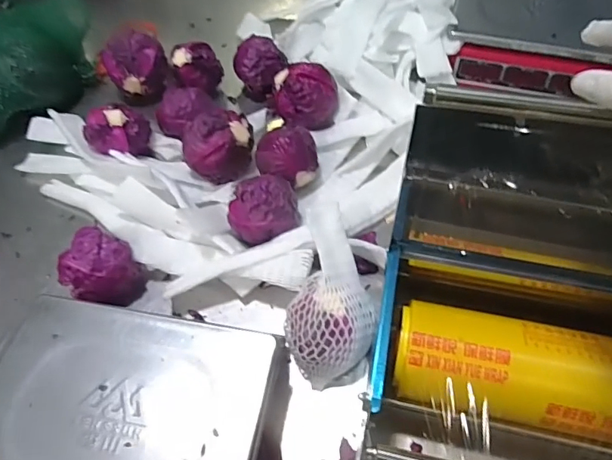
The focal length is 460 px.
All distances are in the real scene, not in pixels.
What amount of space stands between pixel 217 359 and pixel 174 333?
0.06 meters

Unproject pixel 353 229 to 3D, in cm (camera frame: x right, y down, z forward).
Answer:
(7.1, -0.1, 69.8)

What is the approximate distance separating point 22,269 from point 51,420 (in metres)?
0.30

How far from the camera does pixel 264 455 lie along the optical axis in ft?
1.73

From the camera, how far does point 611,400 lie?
1.451ft

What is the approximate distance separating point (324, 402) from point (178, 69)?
1.939 feet

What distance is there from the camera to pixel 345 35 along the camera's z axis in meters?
0.84

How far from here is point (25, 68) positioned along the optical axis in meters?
0.77

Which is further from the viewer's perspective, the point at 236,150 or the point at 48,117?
the point at 48,117

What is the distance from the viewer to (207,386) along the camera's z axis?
484 mm

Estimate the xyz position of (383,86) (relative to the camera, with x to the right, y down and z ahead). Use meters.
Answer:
(0.133, -0.246, 0.795)

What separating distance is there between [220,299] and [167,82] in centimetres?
43.1

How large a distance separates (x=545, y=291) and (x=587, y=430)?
14.2cm

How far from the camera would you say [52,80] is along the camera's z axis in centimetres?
79.7

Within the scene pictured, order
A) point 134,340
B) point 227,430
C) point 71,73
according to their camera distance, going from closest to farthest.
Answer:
point 227,430 → point 134,340 → point 71,73

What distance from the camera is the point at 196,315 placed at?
636 millimetres

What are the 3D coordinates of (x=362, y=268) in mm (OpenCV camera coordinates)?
(80, 55, 656)

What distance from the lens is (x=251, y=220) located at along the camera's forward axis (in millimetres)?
627

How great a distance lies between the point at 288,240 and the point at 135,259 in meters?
0.21

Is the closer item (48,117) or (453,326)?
(453,326)

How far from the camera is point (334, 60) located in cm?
82.9

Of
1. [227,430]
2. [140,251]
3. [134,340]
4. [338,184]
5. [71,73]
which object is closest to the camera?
[227,430]

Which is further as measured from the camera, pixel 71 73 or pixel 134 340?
pixel 71 73
